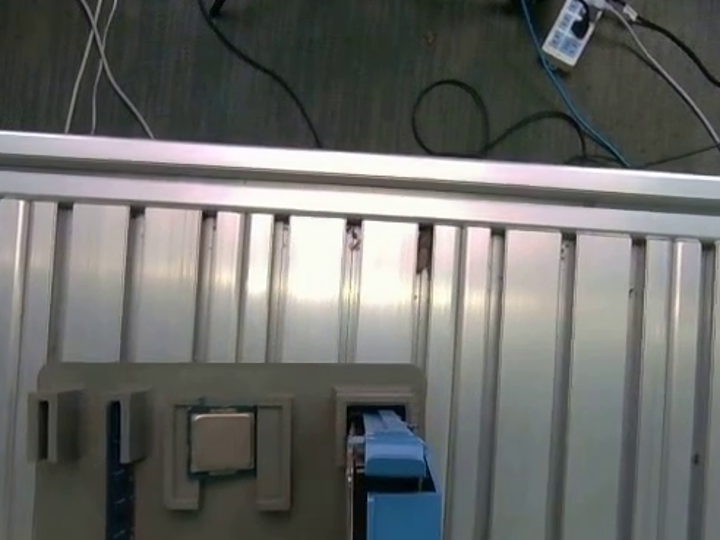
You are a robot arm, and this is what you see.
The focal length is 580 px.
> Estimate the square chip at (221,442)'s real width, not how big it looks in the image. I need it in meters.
0.032 meters
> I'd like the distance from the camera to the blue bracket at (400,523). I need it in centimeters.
15.9 centimeters
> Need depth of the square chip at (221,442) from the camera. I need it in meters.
0.298 meters
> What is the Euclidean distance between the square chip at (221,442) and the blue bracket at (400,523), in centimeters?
16.2 centimeters
